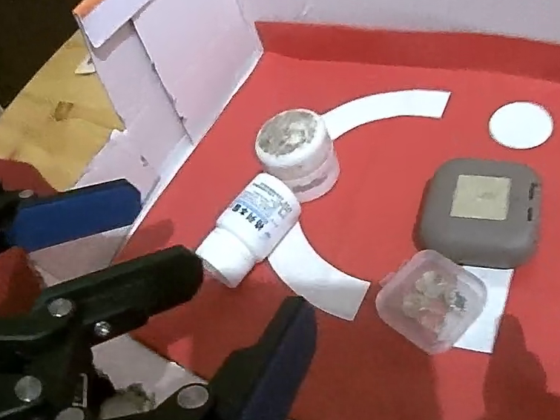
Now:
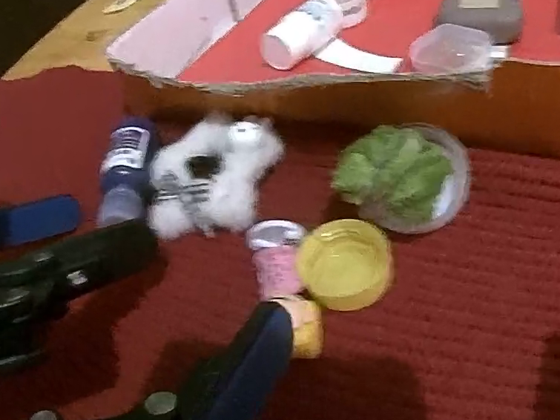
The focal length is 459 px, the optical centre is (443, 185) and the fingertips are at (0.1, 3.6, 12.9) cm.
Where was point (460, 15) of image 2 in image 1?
[450, 233]
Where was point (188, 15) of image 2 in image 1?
[125, 162]
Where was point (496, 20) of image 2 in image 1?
[498, 244]
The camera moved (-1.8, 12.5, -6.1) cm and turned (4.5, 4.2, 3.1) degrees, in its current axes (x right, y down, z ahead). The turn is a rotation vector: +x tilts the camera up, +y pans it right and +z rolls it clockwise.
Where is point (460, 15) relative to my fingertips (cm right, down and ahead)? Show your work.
In image 1: (450, 233)
Lens distortion: small
Without the rotation = (450, 233) rotated by (-4.5, -4.2, -3.1) degrees = (420, 270)
Disparity in y = 270 - 15 = 255 px
Pixels from centre = 270 - 185 = 85 px
Depth = (focal length * move down - pixels from centre * move ahead) / disparity = (459 * 12.5 - 85 * (-6.1)) / 255 = (5737.5 - (-518.5)) / 255 = 6256 / 255 = 24.5 cm
Right of the camera ~ 1.0 cm
Down from the camera ~ -9.5 cm
Offset = (right, down, depth) - fingertips = (1.0, -9.5, 24.5) - (0.1, 3.6, 12.9) = (0.9, -13.1, 11.6) cm
Would the fingertips close on that exact spot? no
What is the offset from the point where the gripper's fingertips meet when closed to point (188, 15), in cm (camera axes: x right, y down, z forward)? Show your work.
In image 1: (125, 162)
Lens distortion: too large to triangulate
Estimated depth ~ 24.7 cm
Right of the camera ~ -16.4 cm
Down from the camera ~ -10.9 cm
Offset = (right, down, depth) - fingertips = (-16.4, -10.9, 24.7) - (0.1, 3.6, 12.9) = (-16.5, -14.5, 11.8) cm
Would the fingertips close on that exact spot? no
